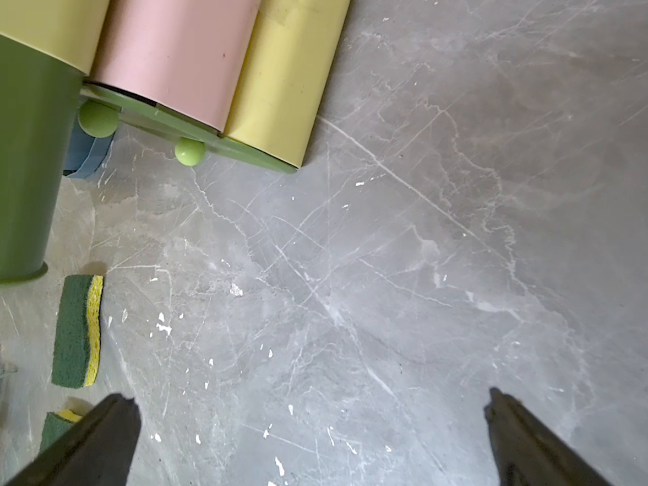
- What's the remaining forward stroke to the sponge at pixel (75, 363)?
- ~221mm
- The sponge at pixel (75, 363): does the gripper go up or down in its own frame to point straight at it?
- down
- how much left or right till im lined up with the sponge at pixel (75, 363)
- left: 247mm
